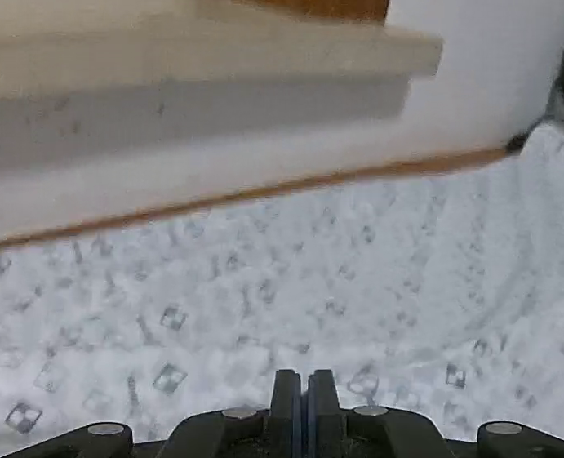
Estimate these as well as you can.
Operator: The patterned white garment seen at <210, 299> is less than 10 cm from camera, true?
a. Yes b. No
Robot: b.
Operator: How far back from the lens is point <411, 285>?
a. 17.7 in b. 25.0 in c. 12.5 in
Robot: c.
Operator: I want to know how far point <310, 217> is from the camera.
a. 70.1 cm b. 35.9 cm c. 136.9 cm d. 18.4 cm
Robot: b.
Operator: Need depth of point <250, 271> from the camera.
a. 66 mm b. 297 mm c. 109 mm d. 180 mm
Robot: b.
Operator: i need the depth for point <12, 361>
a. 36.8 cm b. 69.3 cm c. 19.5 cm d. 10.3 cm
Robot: c.
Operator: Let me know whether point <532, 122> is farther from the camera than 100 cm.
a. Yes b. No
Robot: b.
